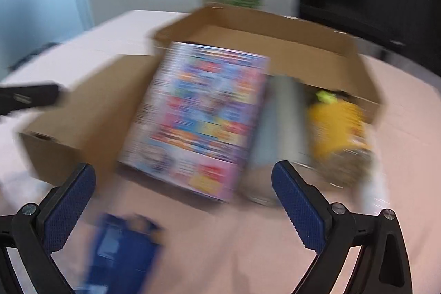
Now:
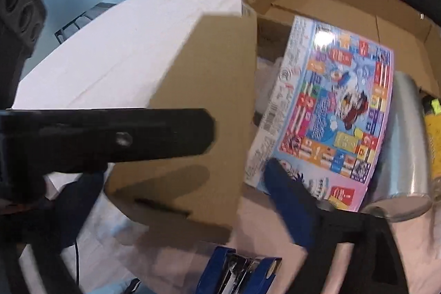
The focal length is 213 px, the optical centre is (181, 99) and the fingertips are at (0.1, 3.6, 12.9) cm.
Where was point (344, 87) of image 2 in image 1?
[207, 88]
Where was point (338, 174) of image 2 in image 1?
[202, 155]
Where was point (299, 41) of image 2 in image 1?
[173, 59]
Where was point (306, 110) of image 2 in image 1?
[173, 107]
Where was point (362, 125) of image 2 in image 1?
[225, 116]
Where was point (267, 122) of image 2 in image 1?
[140, 118]
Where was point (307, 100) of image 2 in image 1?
[174, 100]
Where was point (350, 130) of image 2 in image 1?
[213, 120]
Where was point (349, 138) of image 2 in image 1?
[212, 126]
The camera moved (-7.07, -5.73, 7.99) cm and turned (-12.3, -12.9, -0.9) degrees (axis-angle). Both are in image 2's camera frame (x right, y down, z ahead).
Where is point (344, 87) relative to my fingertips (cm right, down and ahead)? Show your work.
Match in image 1: (207, 88)
Lens distortion: too large to triangulate
Depth by eye ≈ 16.9 cm
Right of the camera ≈ 16.4 cm
Down from the camera ≈ -1.1 cm
Offset = (right, down, depth) - fingertips = (16.4, -1.1, 16.9) - (0.1, 3.6, 12.9) = (16.3, -4.7, 4.0) cm
Between the fingers? no
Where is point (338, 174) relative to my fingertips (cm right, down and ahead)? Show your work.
Match in image 1: (202, 155)
Lens distortion: too large to triangulate
Depth by eye ≈ 14.9 cm
Right of the camera ≈ 14.6 cm
Down from the camera ≈ 7.0 cm
Offset = (right, down, depth) - fingertips = (14.6, 7.0, 14.9) - (0.1, 3.6, 12.9) = (14.5, 3.4, 2.0) cm
Between the fingers? no
